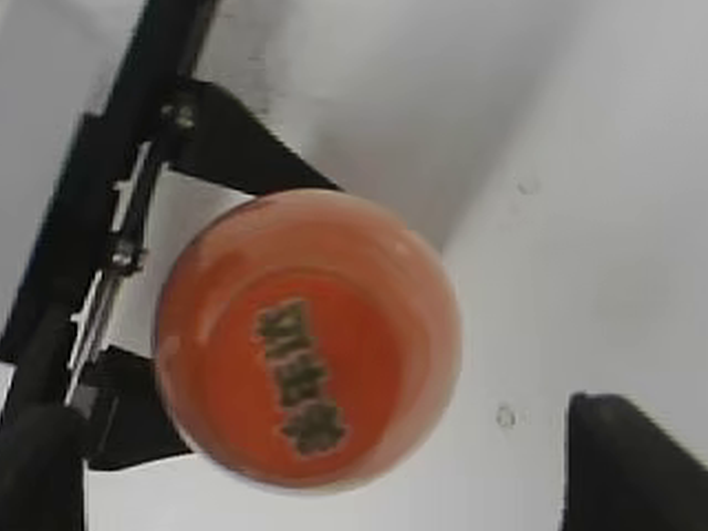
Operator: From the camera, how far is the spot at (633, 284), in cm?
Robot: 39
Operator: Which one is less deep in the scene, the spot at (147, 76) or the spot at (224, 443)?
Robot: spot at (224, 443)
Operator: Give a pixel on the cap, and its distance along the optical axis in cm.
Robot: (304, 341), 14 cm
